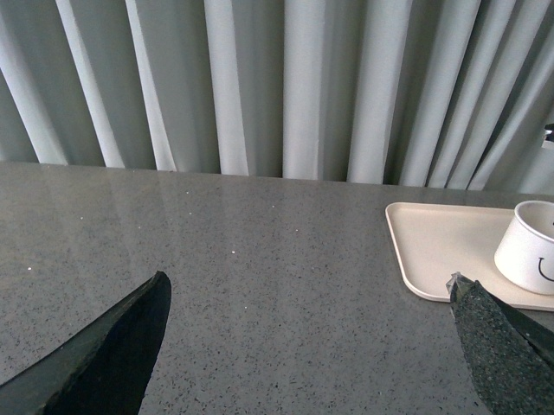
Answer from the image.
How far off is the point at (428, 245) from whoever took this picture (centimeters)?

Estimated at 51.2 centimeters.

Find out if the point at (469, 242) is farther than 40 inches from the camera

No.

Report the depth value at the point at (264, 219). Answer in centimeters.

Approximately 57.1 centimeters.

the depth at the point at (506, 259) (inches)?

16.4 inches from the camera.

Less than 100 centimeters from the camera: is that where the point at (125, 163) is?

Yes.

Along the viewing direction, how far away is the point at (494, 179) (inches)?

Somewhere near 26.9 inches.

